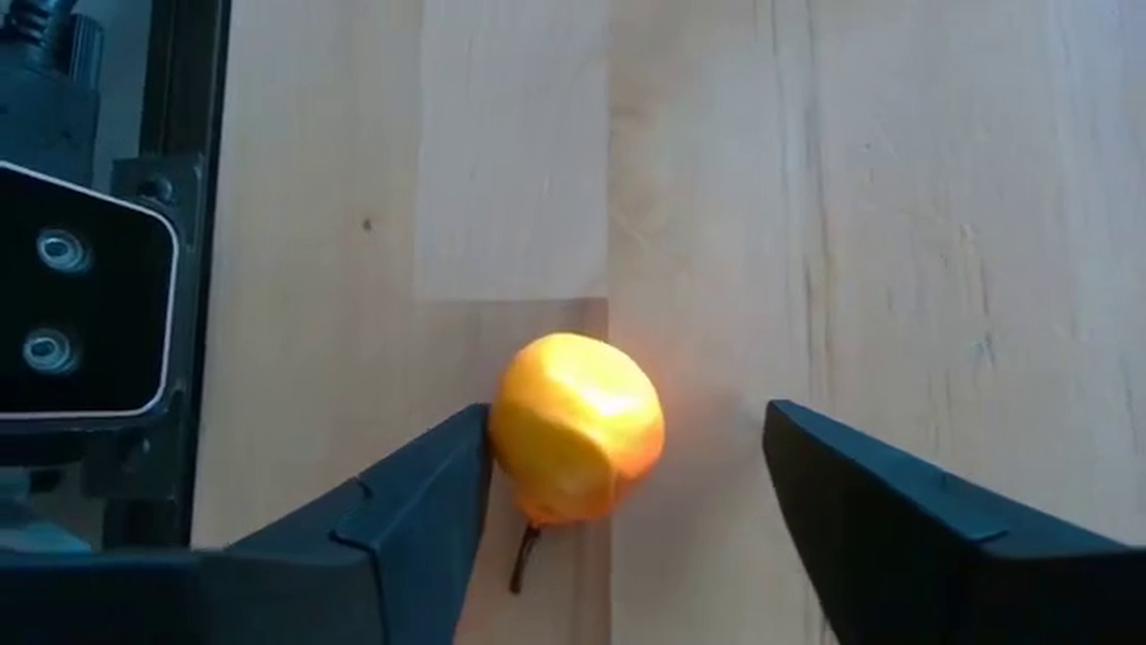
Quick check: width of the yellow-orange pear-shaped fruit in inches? 1.2 in.
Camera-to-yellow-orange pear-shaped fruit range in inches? 3.7 in.
